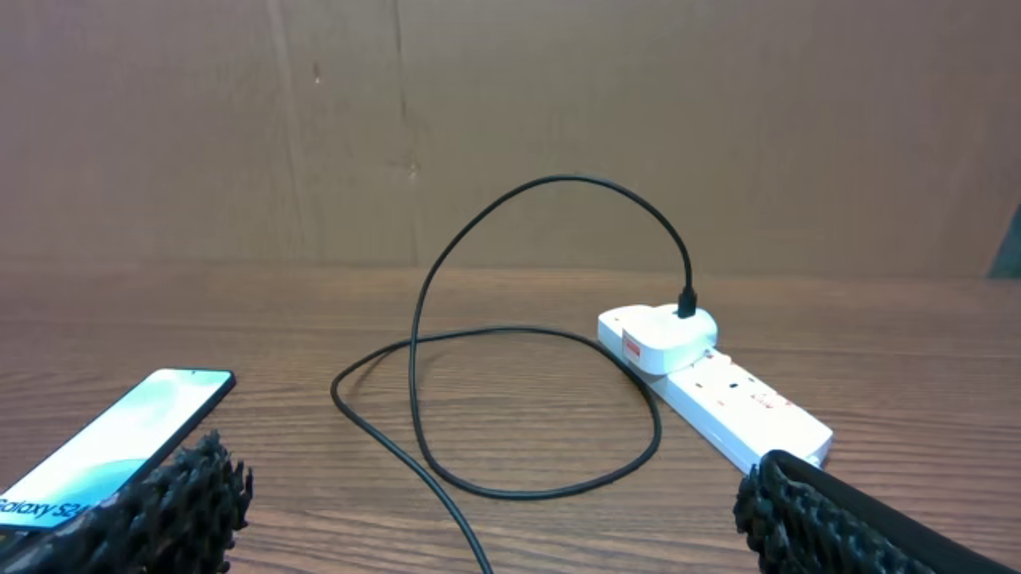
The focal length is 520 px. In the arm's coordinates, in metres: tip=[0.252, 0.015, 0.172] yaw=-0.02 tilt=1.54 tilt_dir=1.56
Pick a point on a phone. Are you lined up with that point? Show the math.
Phone: pixel (107, 456)
Where the gripper would land, going straight down: below the image
Error right in the image: about -0.278 m
Error up in the image: about 0.189 m
Image right, in the arm's axes = (cos(yaw), sin(yaw)) = (cos(-0.02), sin(-0.02)) = (1.000, -0.020)
Image up, in the arm's axes = (-sin(yaw), cos(yaw)) = (0.020, 1.000)
Move = error right * image right + error up * image up = -0.278 * (1.000, -0.020) + 0.189 * (0.020, 1.000) = (-0.274, 0.195) m
New position = tip + move = (0.252, 0.015) + (-0.274, 0.195) = (-0.022, 0.210) m
Distance to move = sqrt((-0.274)^2 + 0.195^2) = 0.336 m
Lined up (within 0.02 m)? 0.336 >= 0.02, so no
